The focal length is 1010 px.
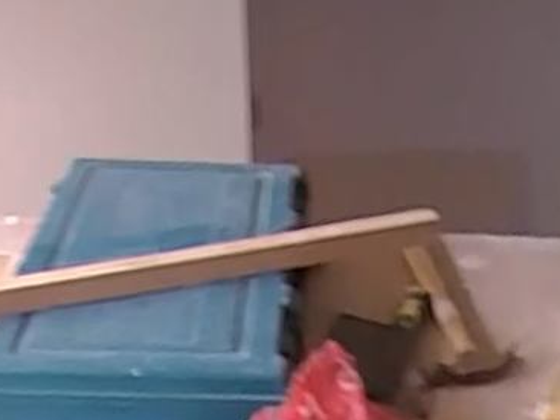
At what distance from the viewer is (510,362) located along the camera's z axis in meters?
1.044

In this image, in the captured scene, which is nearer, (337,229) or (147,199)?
(337,229)

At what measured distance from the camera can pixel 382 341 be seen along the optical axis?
3.494 ft

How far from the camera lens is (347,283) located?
107.6 centimetres

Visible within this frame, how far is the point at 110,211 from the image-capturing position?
1.160 meters

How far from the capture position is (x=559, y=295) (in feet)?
3.823

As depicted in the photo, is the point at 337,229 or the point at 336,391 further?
the point at 337,229

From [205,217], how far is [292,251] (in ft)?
0.575

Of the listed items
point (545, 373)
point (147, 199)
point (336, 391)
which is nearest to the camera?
point (336, 391)

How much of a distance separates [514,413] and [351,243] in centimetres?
23.5

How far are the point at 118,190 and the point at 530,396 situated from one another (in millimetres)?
525

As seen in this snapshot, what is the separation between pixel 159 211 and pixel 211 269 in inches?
7.81

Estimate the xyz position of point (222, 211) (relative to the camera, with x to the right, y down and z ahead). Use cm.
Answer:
(-6.8, 0.2, 118.4)

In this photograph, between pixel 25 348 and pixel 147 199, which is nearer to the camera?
pixel 25 348

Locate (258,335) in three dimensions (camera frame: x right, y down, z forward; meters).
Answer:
(-0.020, 0.119, 0.953)

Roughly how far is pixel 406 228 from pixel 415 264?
48mm

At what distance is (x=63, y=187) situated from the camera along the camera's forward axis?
3.858ft

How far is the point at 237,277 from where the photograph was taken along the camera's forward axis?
1.012m

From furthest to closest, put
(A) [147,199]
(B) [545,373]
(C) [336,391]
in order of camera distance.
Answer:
(A) [147,199] > (B) [545,373] > (C) [336,391]

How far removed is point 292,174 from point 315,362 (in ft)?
1.197

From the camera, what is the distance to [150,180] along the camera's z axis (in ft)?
3.905

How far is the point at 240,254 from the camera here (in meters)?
1.011

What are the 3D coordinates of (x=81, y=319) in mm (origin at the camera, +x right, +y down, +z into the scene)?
(-189, 105, 954)
